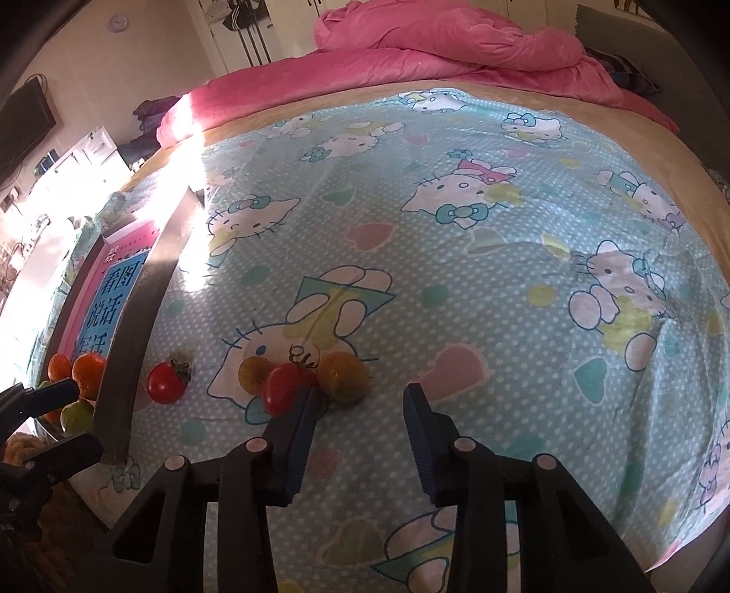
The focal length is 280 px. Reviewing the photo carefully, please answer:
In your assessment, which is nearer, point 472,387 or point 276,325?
point 472,387

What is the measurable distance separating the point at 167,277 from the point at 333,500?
245 millimetres

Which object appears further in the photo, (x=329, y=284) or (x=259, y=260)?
(x=259, y=260)

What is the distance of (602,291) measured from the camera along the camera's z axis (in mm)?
137

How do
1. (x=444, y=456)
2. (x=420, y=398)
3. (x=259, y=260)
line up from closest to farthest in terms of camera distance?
(x=444, y=456)
(x=420, y=398)
(x=259, y=260)

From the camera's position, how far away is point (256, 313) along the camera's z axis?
7.19 inches

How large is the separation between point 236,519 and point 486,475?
64 millimetres

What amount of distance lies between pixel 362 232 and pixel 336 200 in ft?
0.180

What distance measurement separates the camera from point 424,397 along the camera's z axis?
0.333 feet

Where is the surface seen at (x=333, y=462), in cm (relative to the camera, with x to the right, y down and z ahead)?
(-1.4, 7.0, 12.3)

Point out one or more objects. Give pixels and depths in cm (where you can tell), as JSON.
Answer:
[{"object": "yellow-brown fruit", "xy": [253, 372], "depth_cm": 15.1}, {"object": "patterned bedsheet", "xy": [456, 283], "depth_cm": 16.2}, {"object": "larger brownish fruit", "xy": [345, 377], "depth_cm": 13.1}, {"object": "red cherry tomato", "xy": [283, 386], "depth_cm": 13.2}, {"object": "stem curl", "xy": [304, 358]}]

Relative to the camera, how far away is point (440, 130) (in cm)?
27.5

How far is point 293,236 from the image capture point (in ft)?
0.707

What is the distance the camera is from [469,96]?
29.2 centimetres

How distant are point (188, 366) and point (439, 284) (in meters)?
0.174

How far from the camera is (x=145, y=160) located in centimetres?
105.6

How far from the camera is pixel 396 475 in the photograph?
0.111 m

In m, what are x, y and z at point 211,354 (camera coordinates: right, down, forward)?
(-0.104, 0.024, 0.174)
